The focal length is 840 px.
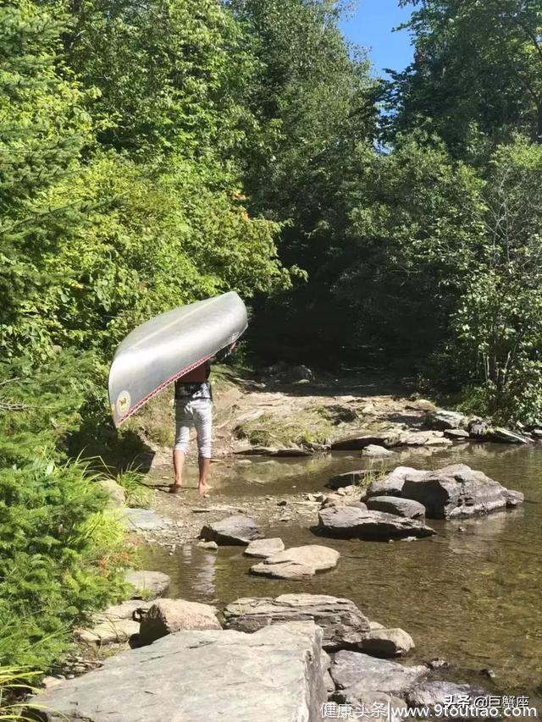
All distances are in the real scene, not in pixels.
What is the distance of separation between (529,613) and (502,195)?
41.9 ft

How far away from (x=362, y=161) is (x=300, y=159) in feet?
11.2

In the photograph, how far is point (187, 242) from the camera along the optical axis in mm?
14906

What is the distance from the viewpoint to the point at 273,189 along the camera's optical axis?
24.9 meters

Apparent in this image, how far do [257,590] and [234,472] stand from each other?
15.5ft

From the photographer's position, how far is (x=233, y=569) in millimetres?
6383

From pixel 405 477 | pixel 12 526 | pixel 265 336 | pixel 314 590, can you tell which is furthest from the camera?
pixel 265 336

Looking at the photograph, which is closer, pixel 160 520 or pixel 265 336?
pixel 160 520

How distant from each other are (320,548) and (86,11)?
15.8 metres

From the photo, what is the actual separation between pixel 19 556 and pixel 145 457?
6.51 m

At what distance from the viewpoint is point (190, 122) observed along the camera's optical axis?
73.9ft

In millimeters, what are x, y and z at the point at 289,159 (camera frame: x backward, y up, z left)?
(-24906, 5959, -538)

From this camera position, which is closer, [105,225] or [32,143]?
[32,143]

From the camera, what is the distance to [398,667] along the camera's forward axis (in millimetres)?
4516

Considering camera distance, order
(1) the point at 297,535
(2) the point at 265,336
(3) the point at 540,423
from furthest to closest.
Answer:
1. (2) the point at 265,336
2. (3) the point at 540,423
3. (1) the point at 297,535

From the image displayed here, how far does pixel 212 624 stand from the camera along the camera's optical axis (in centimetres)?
472

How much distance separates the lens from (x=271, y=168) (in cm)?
2534

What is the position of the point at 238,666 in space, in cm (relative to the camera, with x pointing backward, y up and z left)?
(-347, -126, 13)

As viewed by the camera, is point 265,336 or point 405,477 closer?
point 405,477

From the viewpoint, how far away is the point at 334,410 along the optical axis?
48.6 feet

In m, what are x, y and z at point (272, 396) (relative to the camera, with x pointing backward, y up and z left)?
(-17.08, -0.72, -0.03)

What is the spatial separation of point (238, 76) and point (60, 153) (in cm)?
2143

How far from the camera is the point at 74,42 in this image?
62.0ft
